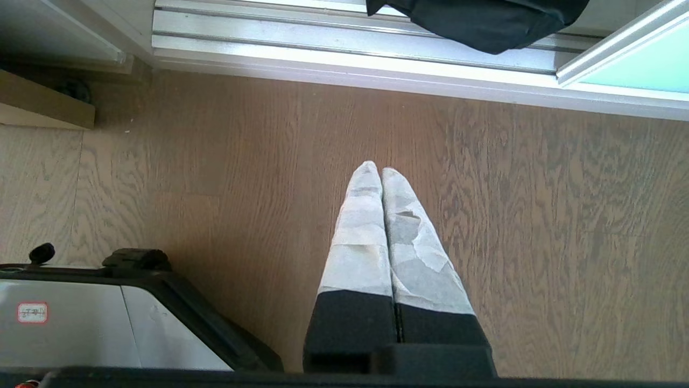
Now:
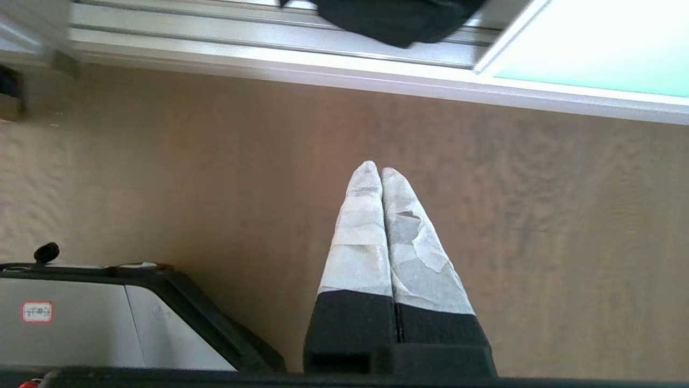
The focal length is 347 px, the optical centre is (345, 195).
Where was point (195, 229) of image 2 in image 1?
[270, 235]
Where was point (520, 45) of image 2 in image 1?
[625, 52]
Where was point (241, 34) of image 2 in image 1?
[324, 40]
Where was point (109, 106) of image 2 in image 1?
[181, 112]
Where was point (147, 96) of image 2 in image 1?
[220, 101]
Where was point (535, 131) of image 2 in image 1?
[606, 134]
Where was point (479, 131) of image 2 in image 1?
[552, 135]
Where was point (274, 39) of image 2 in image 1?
[357, 44]
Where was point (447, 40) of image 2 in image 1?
[529, 45]
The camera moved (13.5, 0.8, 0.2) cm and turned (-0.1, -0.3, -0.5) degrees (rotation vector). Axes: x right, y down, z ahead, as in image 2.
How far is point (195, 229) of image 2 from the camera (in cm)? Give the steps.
Same point in image 1: (270, 235)
Lens distortion: small
With the camera's turn undone = (270, 235) rotated by (0.1, 0.3, 0.5) degrees = (272, 234)
Disparity in x = 272 − 195 = 77 px
Pixels from centre = 272 − 345 = -73 px
Depth = (focal length × move right − pixels from centre × move ahead) / disparity = (347 × 13.5 − (-73) × 0.2) / 77 = (4684.5 − (-14.6)) / 77 = 4699.1 / 77 = 61.0 cm
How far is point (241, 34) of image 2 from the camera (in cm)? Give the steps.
Same point in image 1: (324, 40)
Lens distortion: small
With the camera's turn undone = (324, 40) rotated by (0.1, 0.3, 0.5) degrees = (327, 39)
Disparity in x = 327 − 241 = 86 px
Pixels from centre = 327 − 345 = -18 px
Depth = (focal length × move right − pixels from centre × move ahead) / disparity = (347 × 13.5 − (-18) × 0.2) / 86 = (4684.5 − (-3.6)) / 86 = 4688.1 / 86 = 54.5 cm
